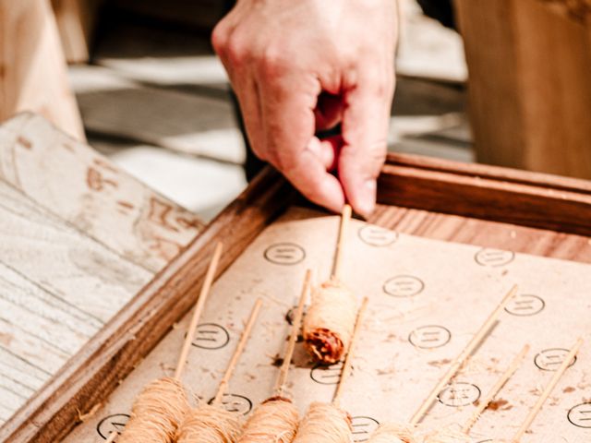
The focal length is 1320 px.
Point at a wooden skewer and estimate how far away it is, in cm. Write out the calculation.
Location: (462, 357)
Opposite edges: (412, 425), (515, 285)
Apparent span = sqrt((515 - 412)^2 + (425 - 285)^2) = 174 px
Actual span: about 7.8 cm
Distance = focal length * actual span / apparent span = 1320 * 7.8 / 174 = 59.2 cm
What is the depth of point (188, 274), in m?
0.64
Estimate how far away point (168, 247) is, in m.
0.70
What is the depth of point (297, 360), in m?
0.61
